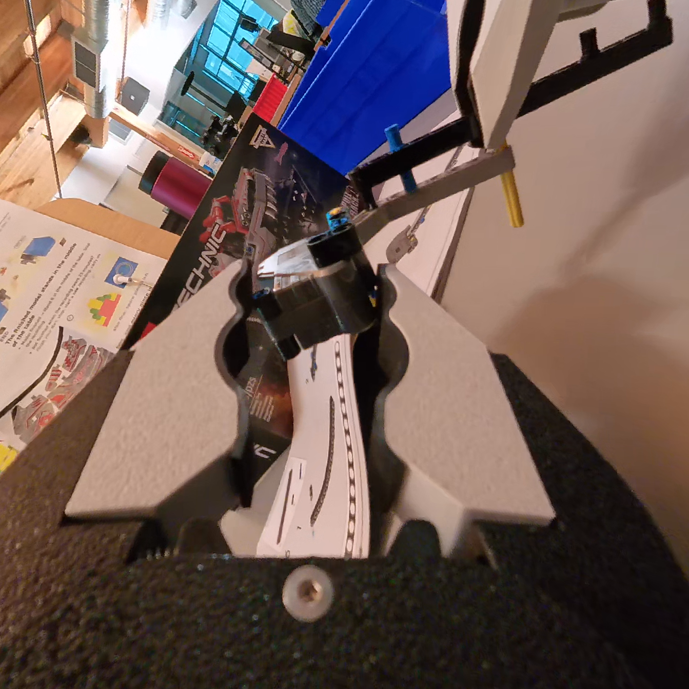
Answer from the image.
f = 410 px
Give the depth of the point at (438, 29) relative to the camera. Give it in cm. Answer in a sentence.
The point at (438, 29) has a depth from the camera of 31.4 cm.

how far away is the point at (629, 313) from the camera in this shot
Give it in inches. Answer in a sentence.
The point at (629, 313) lies at roughly 5.9 in from the camera.

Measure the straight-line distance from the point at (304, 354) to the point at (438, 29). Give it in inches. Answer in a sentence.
The estimated distance from the point at (438, 29) to the point at (304, 354) is 11.0 in.

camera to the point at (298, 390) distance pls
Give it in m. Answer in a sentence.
The distance between the lens and the point at (298, 390) is 0.302 m.

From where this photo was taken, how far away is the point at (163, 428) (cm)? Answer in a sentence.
The point at (163, 428) is at a depth of 7.5 cm.

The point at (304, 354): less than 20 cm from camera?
no

